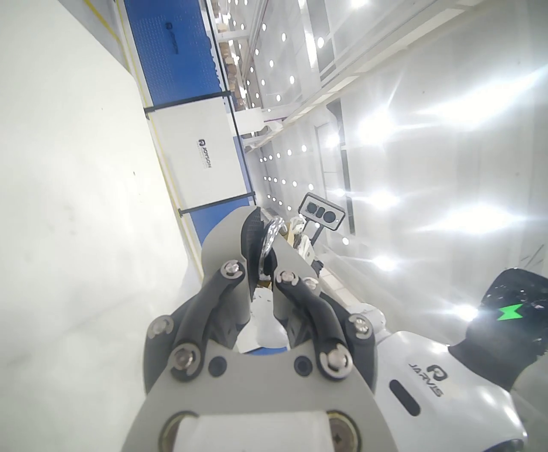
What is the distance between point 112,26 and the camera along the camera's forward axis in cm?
207.8

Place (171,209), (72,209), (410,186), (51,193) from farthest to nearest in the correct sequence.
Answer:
(410,186) → (171,209) → (72,209) → (51,193)

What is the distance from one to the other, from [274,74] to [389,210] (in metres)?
4.908

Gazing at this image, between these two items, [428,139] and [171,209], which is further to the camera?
[428,139]

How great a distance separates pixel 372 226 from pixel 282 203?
3.588 metres

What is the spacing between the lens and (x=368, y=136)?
4.102 metres

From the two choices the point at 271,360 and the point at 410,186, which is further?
the point at 410,186

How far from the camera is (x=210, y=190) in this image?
297.8 centimetres

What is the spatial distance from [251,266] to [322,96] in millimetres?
5219

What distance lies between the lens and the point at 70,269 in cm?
21.0

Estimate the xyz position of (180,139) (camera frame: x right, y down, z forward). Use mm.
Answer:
(-1150, -1171, 2729)

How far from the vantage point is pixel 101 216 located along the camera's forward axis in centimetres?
28.8

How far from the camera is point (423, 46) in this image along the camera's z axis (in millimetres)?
2809

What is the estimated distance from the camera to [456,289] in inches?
136.64

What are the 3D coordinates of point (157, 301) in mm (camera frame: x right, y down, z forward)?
(-214, 150, 396)

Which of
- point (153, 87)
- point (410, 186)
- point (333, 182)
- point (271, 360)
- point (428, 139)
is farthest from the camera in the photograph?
point (333, 182)

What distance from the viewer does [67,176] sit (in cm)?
23.4

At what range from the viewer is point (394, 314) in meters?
4.755

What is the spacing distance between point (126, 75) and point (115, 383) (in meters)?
0.669

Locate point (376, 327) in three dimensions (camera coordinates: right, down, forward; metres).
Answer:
(0.318, 0.292, 0.572)

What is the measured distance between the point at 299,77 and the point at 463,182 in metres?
4.182

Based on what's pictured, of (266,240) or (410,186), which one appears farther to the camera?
(410,186)

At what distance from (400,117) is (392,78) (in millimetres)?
663
